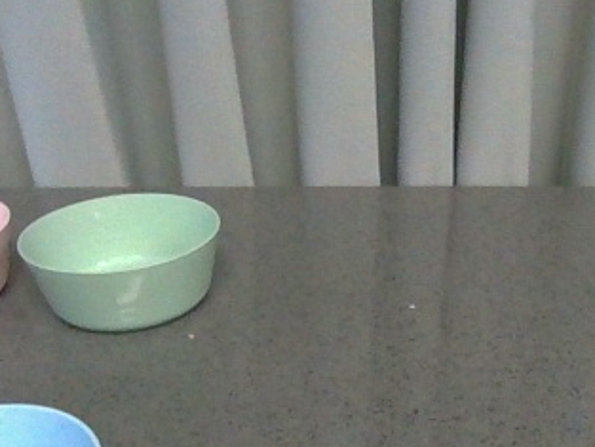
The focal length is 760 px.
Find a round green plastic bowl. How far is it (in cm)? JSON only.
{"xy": [103, 246], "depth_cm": 49.6}
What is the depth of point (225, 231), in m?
0.551
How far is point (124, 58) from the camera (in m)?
0.614
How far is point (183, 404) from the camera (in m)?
0.371
